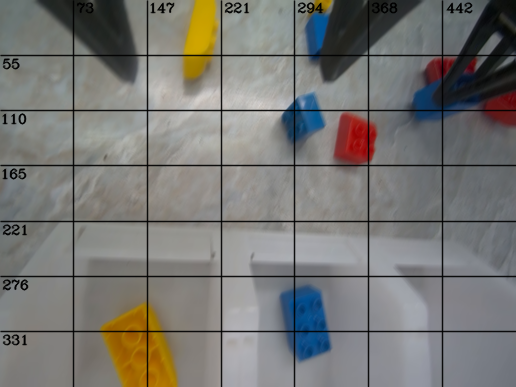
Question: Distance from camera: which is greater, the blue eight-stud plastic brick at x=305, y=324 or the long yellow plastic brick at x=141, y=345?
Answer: blue eight-stud plastic brick

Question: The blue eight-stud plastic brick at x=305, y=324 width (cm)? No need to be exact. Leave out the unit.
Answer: 3

